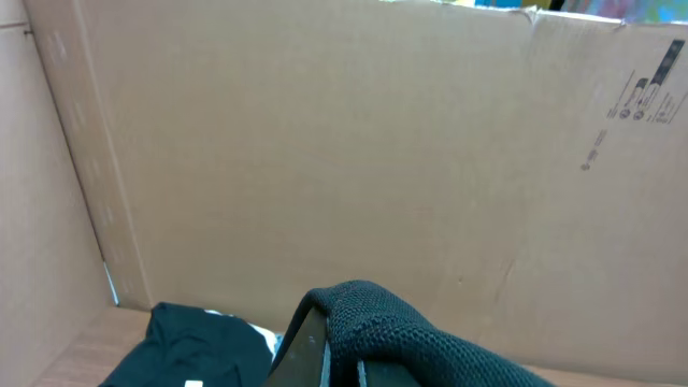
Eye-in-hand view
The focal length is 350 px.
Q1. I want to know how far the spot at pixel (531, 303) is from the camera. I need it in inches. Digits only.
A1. 31.1

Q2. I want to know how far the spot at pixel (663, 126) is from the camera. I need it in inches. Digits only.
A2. 22.7

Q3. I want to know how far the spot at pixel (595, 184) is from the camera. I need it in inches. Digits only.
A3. 25.0

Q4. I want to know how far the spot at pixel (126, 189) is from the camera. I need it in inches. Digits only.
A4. 26.7

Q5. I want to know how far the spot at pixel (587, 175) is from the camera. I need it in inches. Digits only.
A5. 24.7

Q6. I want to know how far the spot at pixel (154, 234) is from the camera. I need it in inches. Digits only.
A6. 28.7

